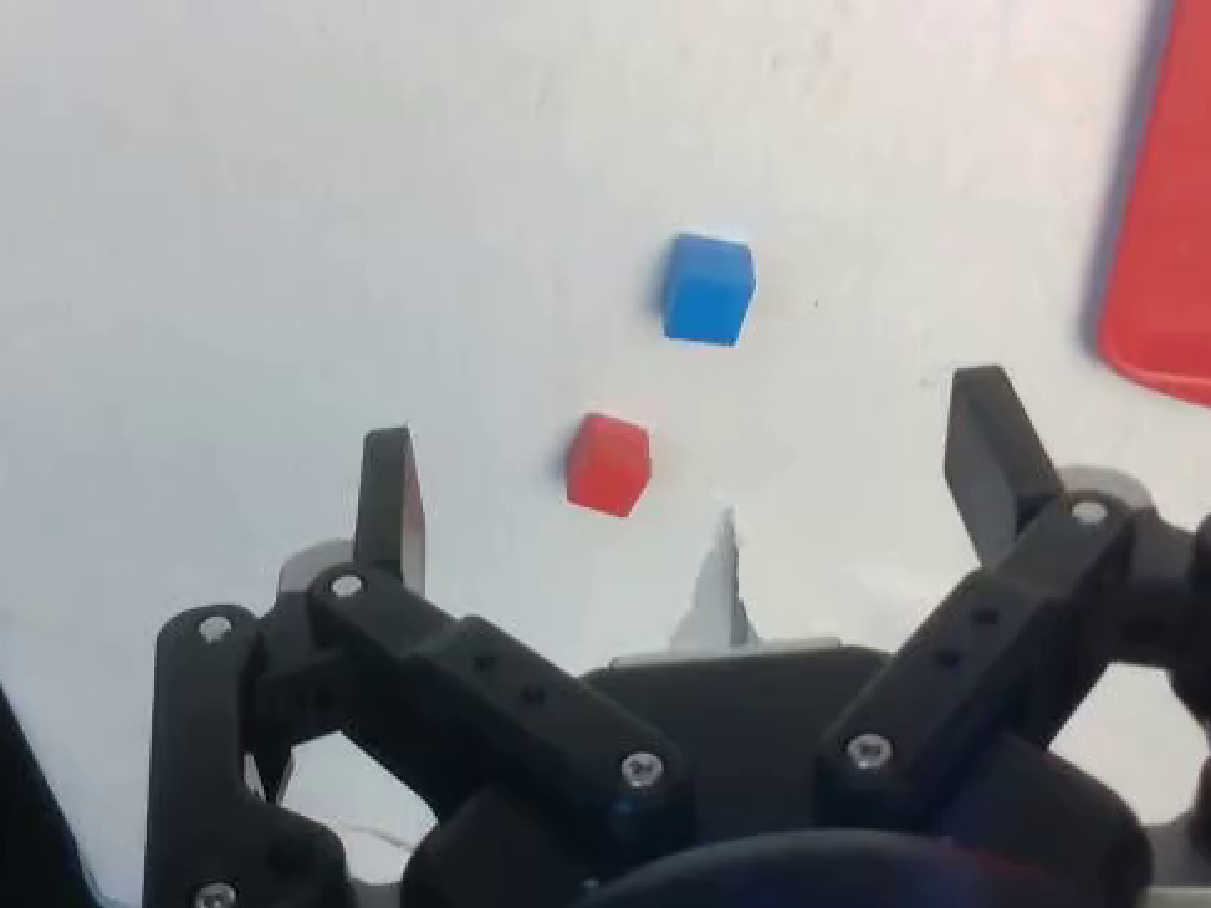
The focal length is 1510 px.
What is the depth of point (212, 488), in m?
0.70
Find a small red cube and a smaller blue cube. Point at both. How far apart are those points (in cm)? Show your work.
Small red cube: at (607, 463), depth: about 63.8 cm
Smaller blue cube: at (709, 284), depth: about 57.7 cm
Difference across the image: about 7.0 cm
Depth difference = 63.8 - 57.7 = 6.1 cm
Distance = sqrt(difference across the image^2 + depth difference^2) = sqrt(7.0^2 + 6.1^2) = 9.3 cm
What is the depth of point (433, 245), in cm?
60.1
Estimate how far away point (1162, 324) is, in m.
0.60
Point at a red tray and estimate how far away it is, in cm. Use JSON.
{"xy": [1194, 225], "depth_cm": 57.3}
